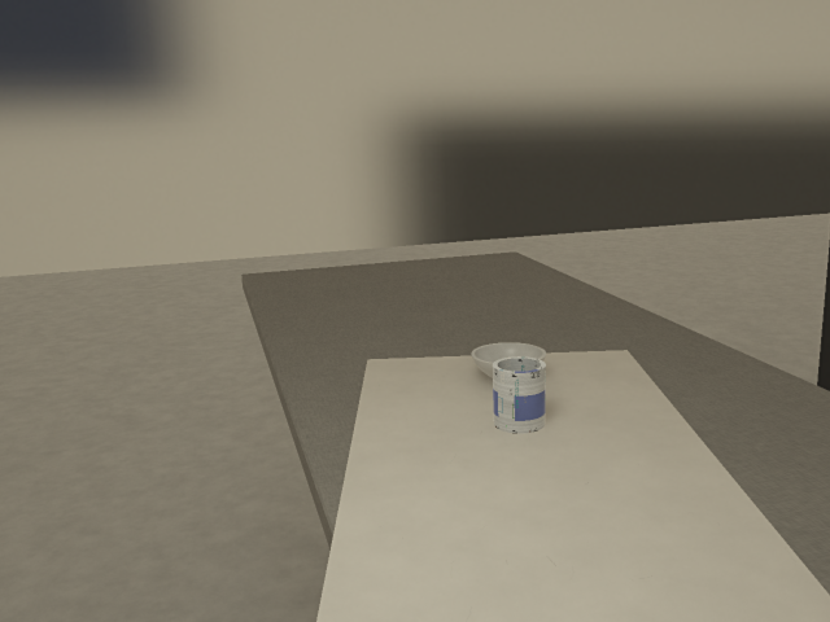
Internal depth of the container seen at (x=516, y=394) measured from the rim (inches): 2.3
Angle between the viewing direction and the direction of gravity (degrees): 76
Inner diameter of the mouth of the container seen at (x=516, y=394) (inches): 1.7
